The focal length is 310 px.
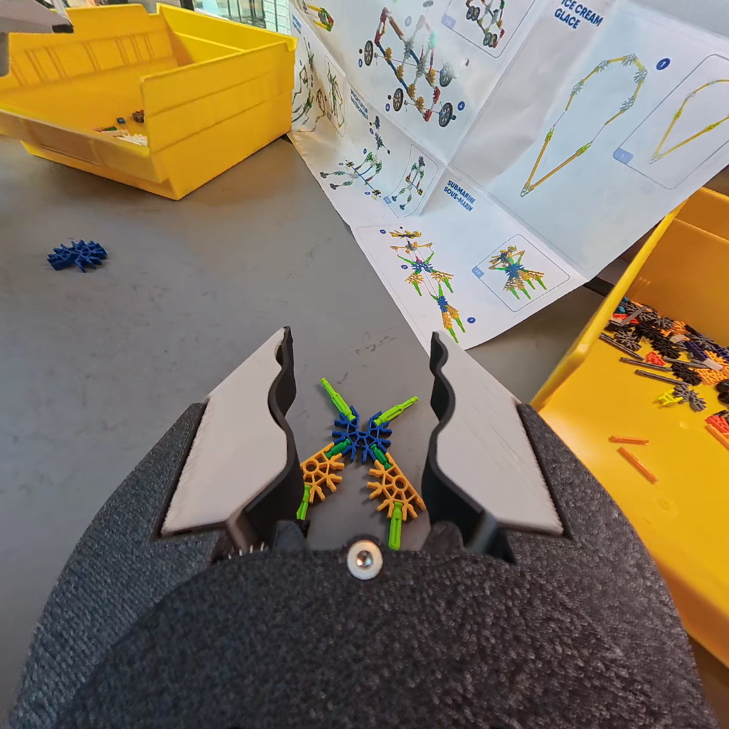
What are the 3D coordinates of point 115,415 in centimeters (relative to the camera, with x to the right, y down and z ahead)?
(-15.0, 3.1, 18.4)

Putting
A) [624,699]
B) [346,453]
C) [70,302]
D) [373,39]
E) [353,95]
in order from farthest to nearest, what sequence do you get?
[353,95]
[373,39]
[70,302]
[346,453]
[624,699]

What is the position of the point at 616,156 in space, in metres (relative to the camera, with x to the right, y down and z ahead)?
(0.188, -0.155, 0.228)

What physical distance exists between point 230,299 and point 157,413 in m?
0.106

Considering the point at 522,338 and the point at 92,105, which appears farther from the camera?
the point at 92,105

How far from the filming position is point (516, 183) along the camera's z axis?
282mm

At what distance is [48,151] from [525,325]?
1.710ft

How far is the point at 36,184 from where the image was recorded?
0.313 m

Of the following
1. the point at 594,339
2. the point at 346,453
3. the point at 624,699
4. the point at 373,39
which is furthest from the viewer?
the point at 373,39

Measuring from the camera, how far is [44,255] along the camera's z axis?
255 mm

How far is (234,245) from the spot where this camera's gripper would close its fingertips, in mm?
214

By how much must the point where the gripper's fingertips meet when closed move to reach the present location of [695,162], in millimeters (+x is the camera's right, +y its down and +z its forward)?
(216, -118, 48)

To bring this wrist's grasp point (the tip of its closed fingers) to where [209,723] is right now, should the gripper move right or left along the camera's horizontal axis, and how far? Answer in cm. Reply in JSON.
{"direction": "left", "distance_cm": 1.9}

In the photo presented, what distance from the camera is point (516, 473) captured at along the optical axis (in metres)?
0.071

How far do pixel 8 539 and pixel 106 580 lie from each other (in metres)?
0.160

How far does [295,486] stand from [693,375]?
1.118 ft

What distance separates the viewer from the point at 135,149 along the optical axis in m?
0.277

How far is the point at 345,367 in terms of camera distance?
8.89 inches

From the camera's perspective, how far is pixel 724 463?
8.32 inches

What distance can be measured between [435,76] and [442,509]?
38.1 centimetres

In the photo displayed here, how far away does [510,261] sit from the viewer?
0.897 feet

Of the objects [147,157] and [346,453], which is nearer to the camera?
[346,453]

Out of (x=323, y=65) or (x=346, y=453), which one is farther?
(x=323, y=65)

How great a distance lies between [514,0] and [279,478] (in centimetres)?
39.3

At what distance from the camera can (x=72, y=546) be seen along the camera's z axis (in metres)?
0.145

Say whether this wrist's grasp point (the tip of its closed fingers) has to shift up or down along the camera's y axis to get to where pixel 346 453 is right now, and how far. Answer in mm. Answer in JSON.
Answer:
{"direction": "down", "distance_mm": 68}

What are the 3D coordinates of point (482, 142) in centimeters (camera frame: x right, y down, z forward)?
(11.2, -21.1, 29.0)
